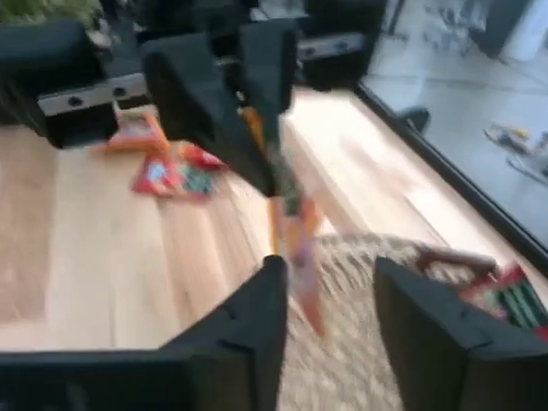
estimated 3D distance, the spot at column 160, row 340 to the spot at column 299, row 101	47 centimetres.
the spot at column 410, row 50 distance from lens	440 centimetres.
the spot at column 444, row 104 vs the spot at column 160, row 340 closest	The spot at column 160, row 340.
